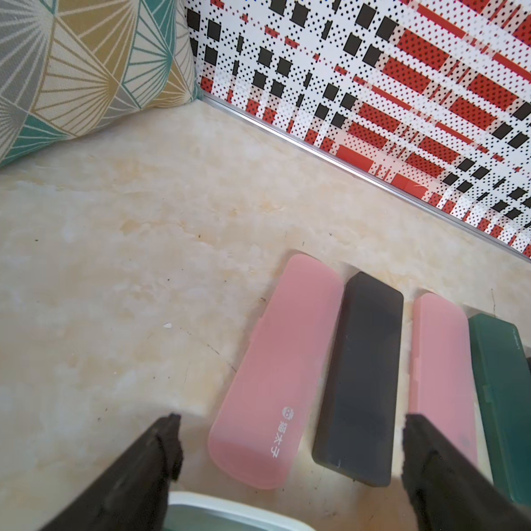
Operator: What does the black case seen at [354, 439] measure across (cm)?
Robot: ~7.2cm.
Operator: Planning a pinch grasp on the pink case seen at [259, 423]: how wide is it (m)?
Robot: ~0.074m.
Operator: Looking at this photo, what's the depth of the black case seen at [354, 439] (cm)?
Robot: ~26.3cm.
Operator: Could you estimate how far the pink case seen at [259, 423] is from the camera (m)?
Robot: ~0.251m.
